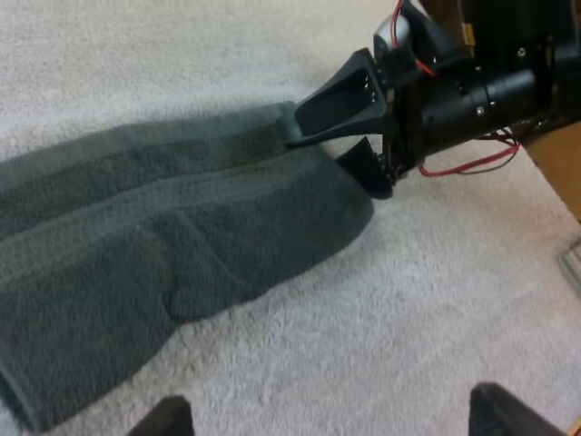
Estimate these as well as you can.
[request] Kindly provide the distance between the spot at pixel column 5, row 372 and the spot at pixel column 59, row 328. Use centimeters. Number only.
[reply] 2.8
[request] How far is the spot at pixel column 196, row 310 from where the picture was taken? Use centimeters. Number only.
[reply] 29.8
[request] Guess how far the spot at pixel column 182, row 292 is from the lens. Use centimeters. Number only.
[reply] 29.6
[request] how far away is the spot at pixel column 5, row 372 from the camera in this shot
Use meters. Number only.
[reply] 0.238
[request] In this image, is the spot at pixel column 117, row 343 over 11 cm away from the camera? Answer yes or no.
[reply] yes
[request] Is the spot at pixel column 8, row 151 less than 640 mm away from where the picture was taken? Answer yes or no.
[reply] yes
